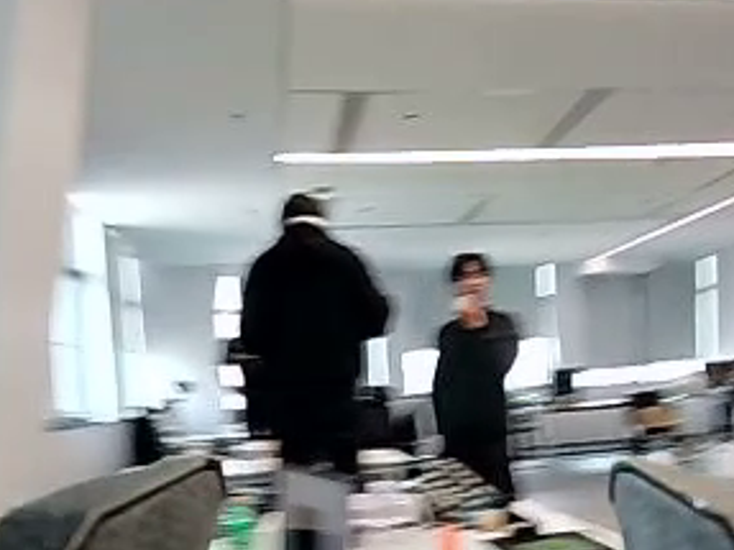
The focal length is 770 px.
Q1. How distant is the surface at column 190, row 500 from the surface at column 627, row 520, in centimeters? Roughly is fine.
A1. approximately 5 cm

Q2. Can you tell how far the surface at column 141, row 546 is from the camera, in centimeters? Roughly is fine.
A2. approximately 7 cm

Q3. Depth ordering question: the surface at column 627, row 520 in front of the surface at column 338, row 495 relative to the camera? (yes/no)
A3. yes

